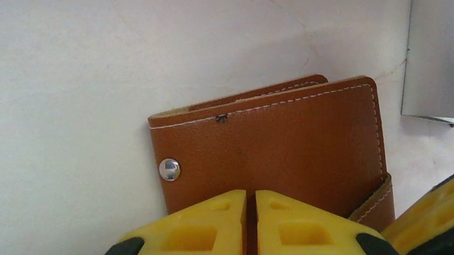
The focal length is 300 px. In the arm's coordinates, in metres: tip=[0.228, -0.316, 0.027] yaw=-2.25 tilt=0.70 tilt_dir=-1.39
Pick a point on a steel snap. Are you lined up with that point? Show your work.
Steel snap: at (169, 169)
Going straight down, the gripper lands at: (232, 194)
Gap right in the image: about -0.025 m
Gap up in the image: about 0.013 m
Image right, in the arm's axes = (cos(yaw), sin(yaw)) = (cos(-2.25), sin(-2.25)) = (-0.628, -0.778)
Image up, in the arm's axes = (-sin(yaw), cos(yaw)) = (0.778, -0.628)
Move = gap right * image right + gap up * image up = -0.025 * (-0.628, -0.778) + 0.013 * (0.778, -0.628) = (0.026, 0.011) m
Target = tip + move = (0.228, -0.316) + (0.026, 0.011) = (0.254, -0.305) m
Length of the move = sqrt(0.026^2 + 0.011^2) = 0.028 m
Lined up (within 0.02 m)? 0.028 >= 0.02, so no
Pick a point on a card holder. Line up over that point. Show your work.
Card holder: at (275, 139)
Going straight down, the gripper lands at: (232, 194)
Gap right in the image: about 0.007 m
Gap up in the image: about 0.021 m
Image right, in the arm's axes = (cos(yaw), sin(yaw)) = (cos(-2.25), sin(-2.25)) = (-0.628, -0.778)
Image up, in the arm's axes = (-sin(yaw), cos(yaw)) = (0.778, -0.628)
Move = gap right * image right + gap up * image up = 0.007 * (-0.628, -0.778) + 0.021 * (0.778, -0.628) = (0.012, -0.019) m
Target = tip + move = (0.228, -0.316) + (0.012, -0.019) = (0.240, -0.335) m
Length of the move = sqrt(0.012^2 + (-0.019)^2) = 0.022 m
Lined up before moving (within 0.02 m)? 0.022 >= 0.02, so no
